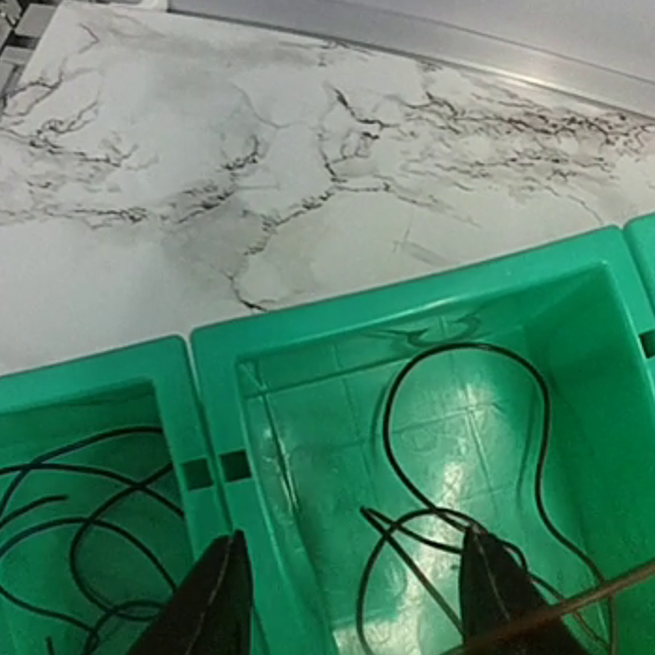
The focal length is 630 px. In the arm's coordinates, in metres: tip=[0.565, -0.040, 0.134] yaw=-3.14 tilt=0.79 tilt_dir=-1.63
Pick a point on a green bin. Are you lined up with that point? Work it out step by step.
Green bin: pixel (592, 265)
Going straight down, the gripper lands at: (337, 511)
Error right in the image ~ 0.068 m
Error up in the image ~ 0.066 m
Image right, in the arm's axes = (cos(yaw), sin(yaw)) = (cos(-3.14), sin(-3.14)) = (-1.000, -0.002)
Image up, in the arm's axes = (-sin(yaw), cos(yaw)) = (0.002, -1.000)
Move = error right * image right + error up * image up = 0.068 * (-1.000, -0.002) + 0.066 * (0.002, -1.000) = (-0.068, -0.066) m
Target = tip + move = (0.565, -0.040) + (-0.068, -0.066) = (0.497, -0.106) m
Length of the move = sqrt((-0.068)**2 + (-0.066)**2) = 0.095 m
Lined up (within 0.02 m)? 0.095 >= 0.02, so no
